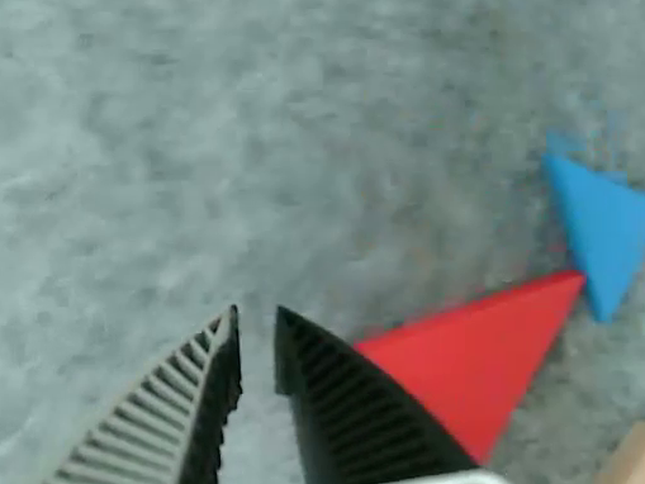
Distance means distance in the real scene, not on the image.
The distance separating the point at (370, 465) and the point at (245, 175) is roughly 86 mm.
From the lens, the point at (558, 199) is about 160 mm away.
From the look of it, the point at (268, 470) is 159 mm from the camera.
